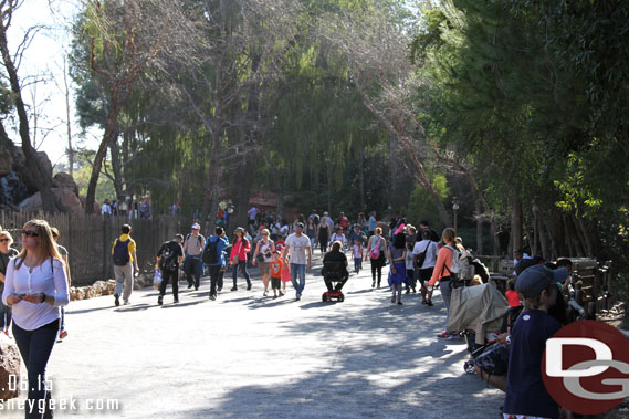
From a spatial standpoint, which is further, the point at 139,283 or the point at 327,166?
the point at 327,166

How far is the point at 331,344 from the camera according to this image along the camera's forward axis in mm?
11241

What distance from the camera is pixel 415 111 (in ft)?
93.9

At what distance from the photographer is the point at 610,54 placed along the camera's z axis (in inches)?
309

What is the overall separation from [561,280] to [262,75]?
82.2 ft

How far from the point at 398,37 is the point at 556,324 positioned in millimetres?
26852

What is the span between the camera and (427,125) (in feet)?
72.2

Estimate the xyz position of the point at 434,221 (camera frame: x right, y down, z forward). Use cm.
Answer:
(628, 63, 4028)

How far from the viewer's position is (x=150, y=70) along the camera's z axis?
29485mm

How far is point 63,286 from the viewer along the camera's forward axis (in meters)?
6.10

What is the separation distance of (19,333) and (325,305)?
36.4ft

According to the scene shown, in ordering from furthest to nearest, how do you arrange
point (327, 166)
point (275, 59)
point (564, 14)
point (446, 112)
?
point (327, 166)
point (275, 59)
point (446, 112)
point (564, 14)

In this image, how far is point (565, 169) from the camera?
11987 millimetres

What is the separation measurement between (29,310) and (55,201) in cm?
2338

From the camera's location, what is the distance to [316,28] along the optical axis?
112ft

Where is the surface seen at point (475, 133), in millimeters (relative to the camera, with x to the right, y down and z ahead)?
(2999, -1418, 14371)

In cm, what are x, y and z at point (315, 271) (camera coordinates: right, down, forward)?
(4, 219, 2737)

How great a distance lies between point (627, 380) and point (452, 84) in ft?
24.3

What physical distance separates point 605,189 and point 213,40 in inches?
897

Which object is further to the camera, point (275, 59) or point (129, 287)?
point (275, 59)

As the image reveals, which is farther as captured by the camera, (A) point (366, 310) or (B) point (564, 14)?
(A) point (366, 310)

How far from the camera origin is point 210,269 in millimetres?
18367

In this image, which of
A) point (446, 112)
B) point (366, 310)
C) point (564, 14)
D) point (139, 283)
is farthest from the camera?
point (139, 283)
